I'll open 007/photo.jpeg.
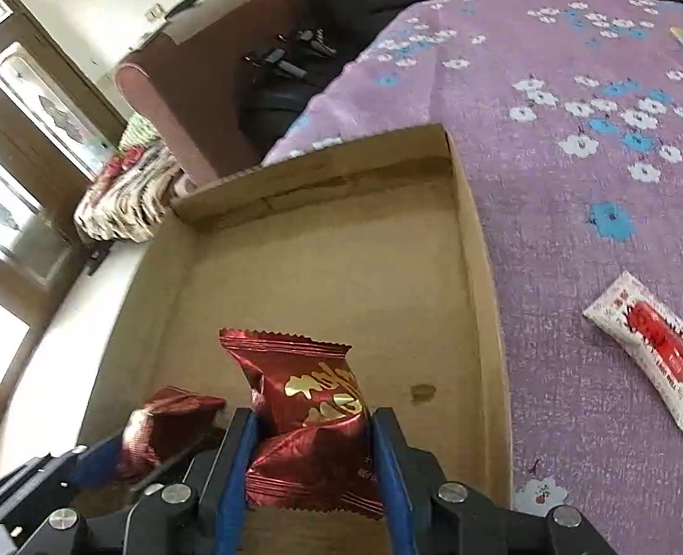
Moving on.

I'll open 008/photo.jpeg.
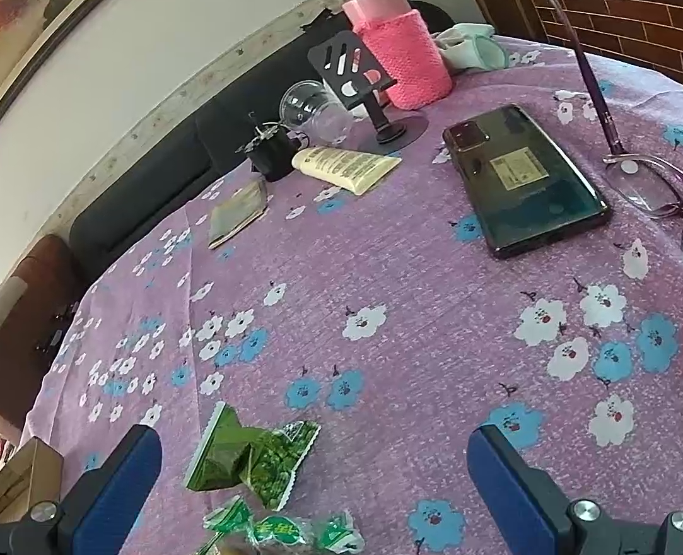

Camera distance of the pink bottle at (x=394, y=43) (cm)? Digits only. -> 35.0
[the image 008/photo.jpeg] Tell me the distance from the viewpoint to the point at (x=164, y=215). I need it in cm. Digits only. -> 143.2
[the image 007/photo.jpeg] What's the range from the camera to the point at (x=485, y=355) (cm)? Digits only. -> 14.6
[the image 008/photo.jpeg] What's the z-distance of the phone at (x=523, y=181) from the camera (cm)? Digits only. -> 21.8
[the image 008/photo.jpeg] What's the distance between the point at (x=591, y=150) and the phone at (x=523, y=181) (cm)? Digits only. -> 6.0
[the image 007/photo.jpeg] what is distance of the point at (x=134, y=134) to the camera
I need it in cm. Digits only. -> 207.9
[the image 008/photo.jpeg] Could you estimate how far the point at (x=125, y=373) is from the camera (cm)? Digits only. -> 33.3
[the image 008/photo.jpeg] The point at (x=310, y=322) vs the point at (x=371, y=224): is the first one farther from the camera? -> no
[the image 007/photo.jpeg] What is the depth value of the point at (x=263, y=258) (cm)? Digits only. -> 24.3
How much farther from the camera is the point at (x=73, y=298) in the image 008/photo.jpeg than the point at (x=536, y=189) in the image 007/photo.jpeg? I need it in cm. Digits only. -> 124.7
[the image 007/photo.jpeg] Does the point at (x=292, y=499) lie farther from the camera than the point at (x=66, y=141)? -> no
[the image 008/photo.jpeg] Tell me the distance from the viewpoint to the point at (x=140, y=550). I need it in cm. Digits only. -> 17.3
